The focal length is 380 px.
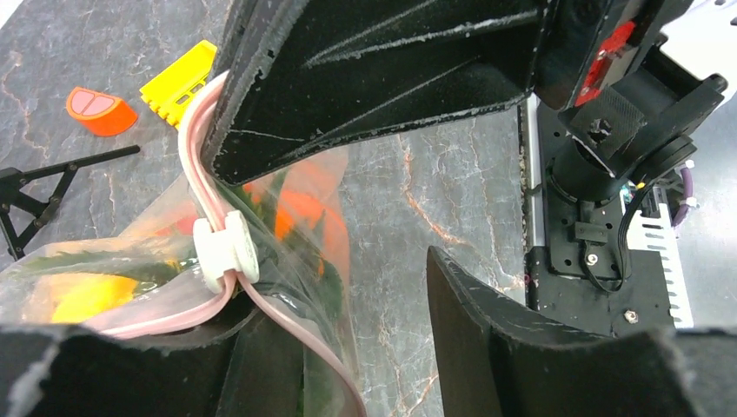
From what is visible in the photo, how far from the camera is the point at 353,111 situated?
92mm

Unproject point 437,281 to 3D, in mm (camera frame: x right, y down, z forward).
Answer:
(21, 23, 123)

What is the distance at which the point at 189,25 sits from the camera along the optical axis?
19.85 inches

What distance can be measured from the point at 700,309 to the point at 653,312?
0.042m

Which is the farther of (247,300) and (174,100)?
(174,100)

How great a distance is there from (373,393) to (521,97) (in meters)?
0.279

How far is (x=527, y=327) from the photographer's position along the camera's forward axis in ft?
0.241

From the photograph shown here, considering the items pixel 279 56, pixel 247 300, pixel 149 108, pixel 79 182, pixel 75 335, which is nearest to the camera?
pixel 75 335

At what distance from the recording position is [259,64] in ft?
0.234

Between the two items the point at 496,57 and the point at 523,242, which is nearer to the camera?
the point at 496,57

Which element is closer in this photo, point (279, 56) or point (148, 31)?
point (279, 56)

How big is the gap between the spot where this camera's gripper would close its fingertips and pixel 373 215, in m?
0.222

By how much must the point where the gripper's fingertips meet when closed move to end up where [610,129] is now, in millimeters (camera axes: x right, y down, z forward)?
(164, -74, 106)

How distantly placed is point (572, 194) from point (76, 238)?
1.601ft

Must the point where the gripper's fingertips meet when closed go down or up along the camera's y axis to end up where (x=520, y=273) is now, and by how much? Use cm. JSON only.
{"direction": "down", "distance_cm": 3.9}

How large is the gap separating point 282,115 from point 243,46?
0.054 ft

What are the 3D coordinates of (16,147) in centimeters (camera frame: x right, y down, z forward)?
(-41.2, -7.2, 42.9)

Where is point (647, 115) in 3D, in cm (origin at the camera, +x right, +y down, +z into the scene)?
(17.7, -6.2, 24.2)

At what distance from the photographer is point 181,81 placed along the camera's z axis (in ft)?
1.425

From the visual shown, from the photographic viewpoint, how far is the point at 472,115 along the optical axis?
9.3 centimetres

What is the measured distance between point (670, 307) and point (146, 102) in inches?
22.96

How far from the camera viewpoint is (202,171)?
8.6 centimetres

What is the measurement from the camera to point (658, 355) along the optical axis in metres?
0.033

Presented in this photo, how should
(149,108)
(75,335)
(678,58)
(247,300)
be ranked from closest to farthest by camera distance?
(75,335) < (247,300) < (678,58) < (149,108)

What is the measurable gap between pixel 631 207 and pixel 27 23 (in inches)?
30.66

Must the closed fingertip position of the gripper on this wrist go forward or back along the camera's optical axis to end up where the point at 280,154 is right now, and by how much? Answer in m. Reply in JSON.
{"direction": "back", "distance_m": 0.057}

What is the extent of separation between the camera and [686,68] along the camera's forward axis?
0.238 metres
